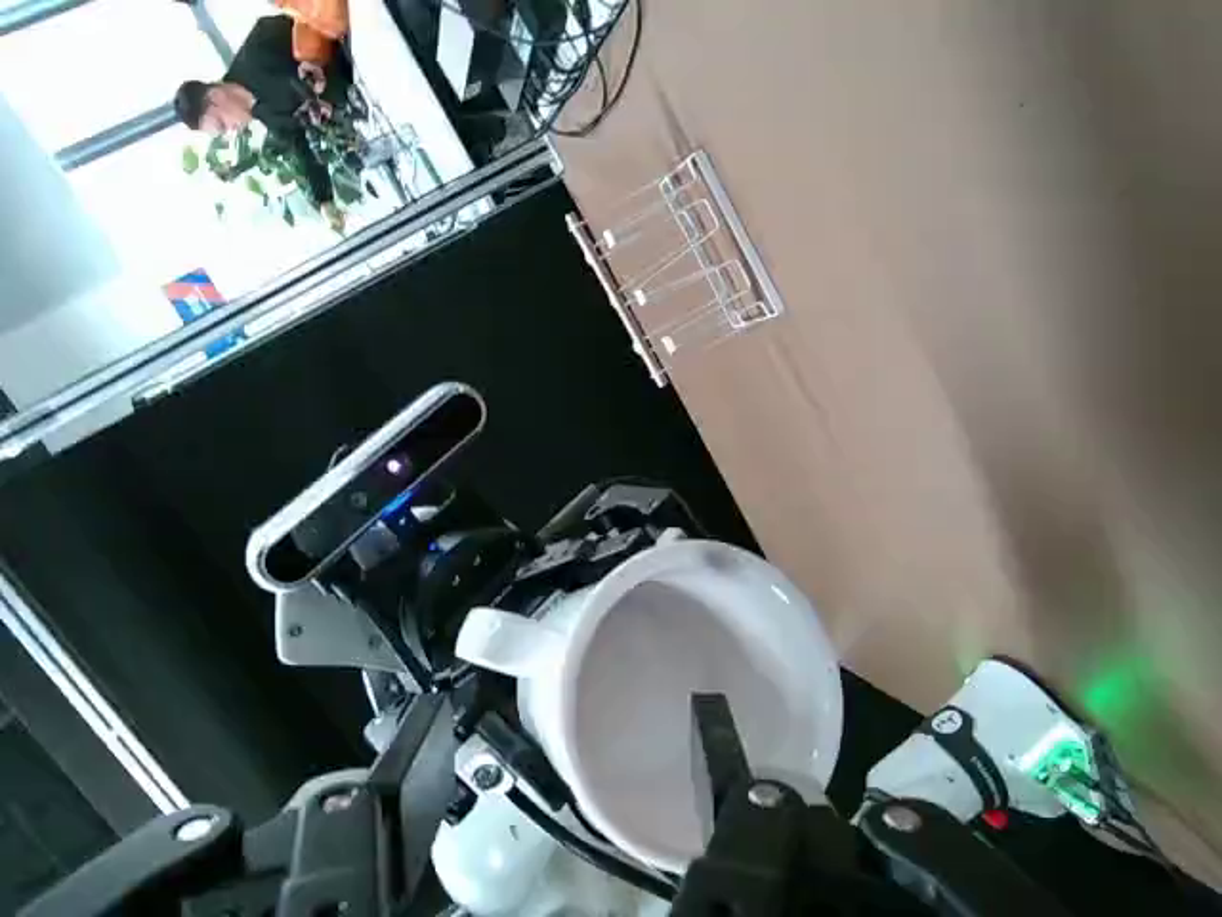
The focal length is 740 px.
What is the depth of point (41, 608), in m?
1.234
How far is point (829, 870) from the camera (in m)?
0.097
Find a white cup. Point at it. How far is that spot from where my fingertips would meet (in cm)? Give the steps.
Where the fingertips would meet: pixel (573, 721), depth ≈ 15.6 cm
White cup: pixel (694, 616), depth ≈ 20.6 cm
Ahead = object depth − fingertip depth = 20.6 − 15.6 = 5.0 cm
Right of the fingertips ≈ 3.1 cm
Down from the fingertips ≈ -1.2 cm
Straight-line distance = √(ahead² + right² + down²) = √(5.0² + 3.1² + (-1.2)²) = 6.0 cm
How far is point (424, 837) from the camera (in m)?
0.127
